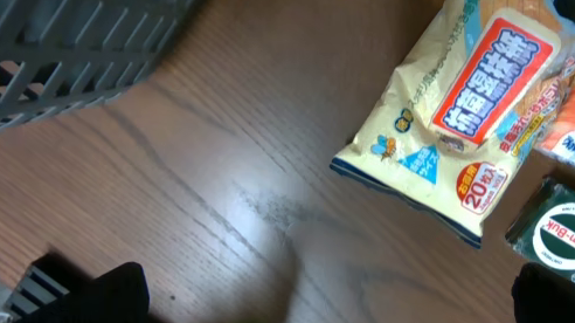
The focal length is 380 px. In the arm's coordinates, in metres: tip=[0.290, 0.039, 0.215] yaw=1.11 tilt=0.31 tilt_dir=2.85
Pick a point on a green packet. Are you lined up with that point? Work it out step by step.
Green packet: at (566, 233)
Going straight down, the gripper lands at: (339, 158)
Offset right in the picture ≈ 0.175 m
Offset up in the picture ≈ -0.055 m
Picture right, in the arm's axes = (cos(yaw), sin(yaw)) = (cos(1.11), sin(1.11)) = (0.445, 0.896)
Picture up, in the arm's axes = (-sin(yaw), cos(yaw)) = (-0.896, 0.445)
Move = offset right * picture right + offset up * picture up = 0.175 * (0.445, 0.896) + (-0.055) * (-0.896, 0.445) = (0.127, 0.132) m
Goal = tip + move = (0.290, 0.039) + (0.127, 0.132) = (0.417, 0.171) m
Distance to move = sqrt(0.127^2 + 0.132^2) = 0.183 m
Lined up (within 0.02 m)? 0.183 >= 0.02, so no
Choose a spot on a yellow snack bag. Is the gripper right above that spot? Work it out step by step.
Yellow snack bag: at (532, 11)
Going straight down, the gripper lands at: (339, 158)
Offset right in the picture ≈ 0.121 m
Offset up in the picture ≈ 0.102 m
Picture right, in the arm's axes = (cos(yaw), sin(yaw)) = (cos(1.11), sin(1.11)) = (0.445, 0.896)
Picture up, in the arm's axes = (-sin(yaw), cos(yaw)) = (-0.896, 0.445)
Move = offset right * picture right + offset up * picture up = 0.121 * (0.445, 0.896) + 0.102 * (-0.896, 0.445) = (-0.038, 0.154) m
Goal = tip + move = (0.290, 0.039) + (-0.038, 0.154) = (0.252, 0.193) m
Distance to move = sqrt((-0.038)^2 + 0.154^2) = 0.159 m
Lined up (within 0.02 m)? 0.159 >= 0.02, so no
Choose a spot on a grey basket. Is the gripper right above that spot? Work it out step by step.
Grey basket: at (70, 9)
Going straight down, the gripper lands at: (339, 158)
Offset right in the picture ≈ -0.117 m
Offset up in the picture ≈ 0.084 m
Picture right, in the arm's axes = (cos(yaw), sin(yaw)) = (cos(1.11), sin(1.11)) = (0.445, 0.896)
Picture up, in the arm's axes = (-sin(yaw), cos(yaw)) = (-0.896, 0.445)
Move = offset right * picture right + offset up * picture up = -0.117 * (0.445, 0.896) + 0.084 * (-0.896, 0.445) = (-0.127, -0.067) m
Goal = tip + move = (0.290, 0.039) + (-0.127, -0.067) = (0.163, -0.028) m
Distance to move = sqrt((-0.127)^2 + (-0.067)^2) = 0.144 m
Lined up (within 0.02 m)? 0.144 >= 0.02, so no
